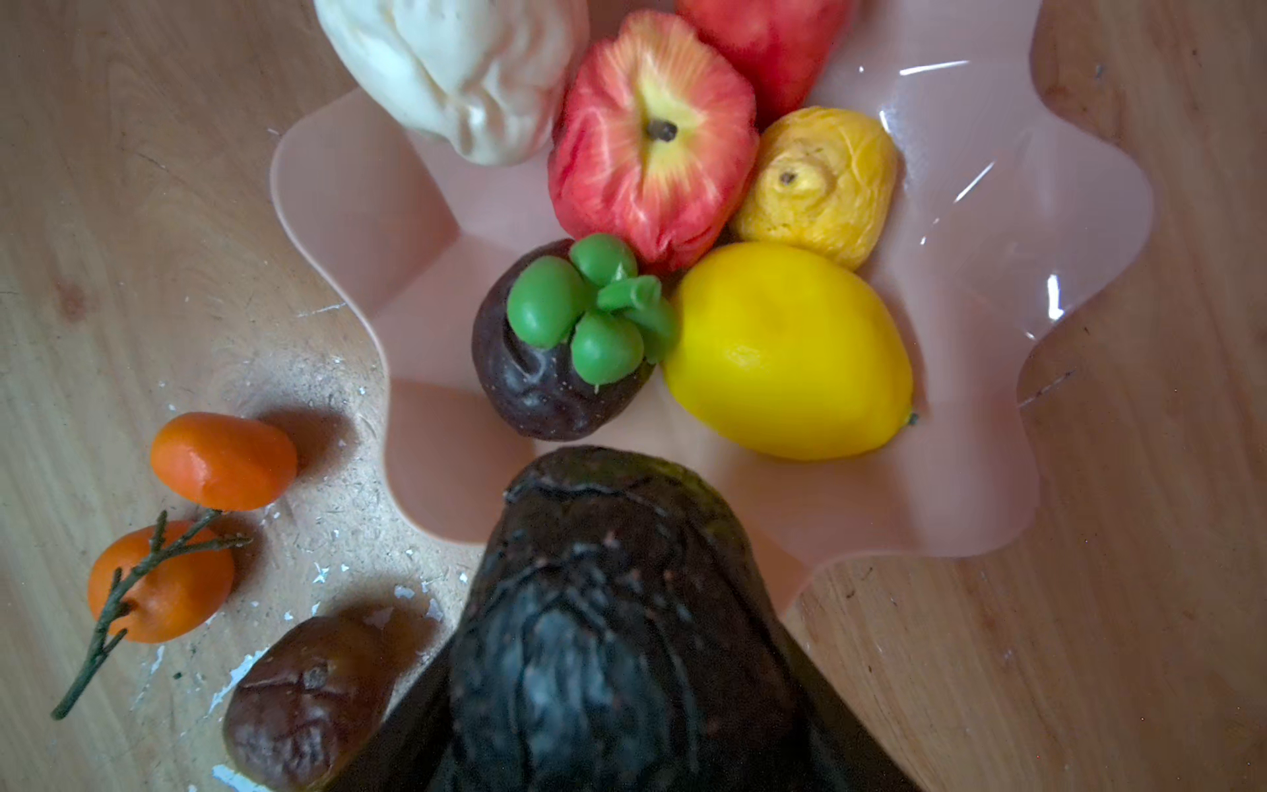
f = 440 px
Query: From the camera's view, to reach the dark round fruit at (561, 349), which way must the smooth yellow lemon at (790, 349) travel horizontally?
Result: left
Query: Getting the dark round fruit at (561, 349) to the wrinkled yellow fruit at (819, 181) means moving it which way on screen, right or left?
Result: right
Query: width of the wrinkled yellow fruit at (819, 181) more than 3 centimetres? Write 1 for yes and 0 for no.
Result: 1
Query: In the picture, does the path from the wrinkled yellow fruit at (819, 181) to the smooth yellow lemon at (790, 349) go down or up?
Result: down
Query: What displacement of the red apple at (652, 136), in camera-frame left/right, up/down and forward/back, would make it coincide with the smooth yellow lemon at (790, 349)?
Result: right: 4.0 centimetres, down: 5.7 centimetres, forward: 0.1 centimetres
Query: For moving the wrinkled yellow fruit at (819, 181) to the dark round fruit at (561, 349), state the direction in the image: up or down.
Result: down
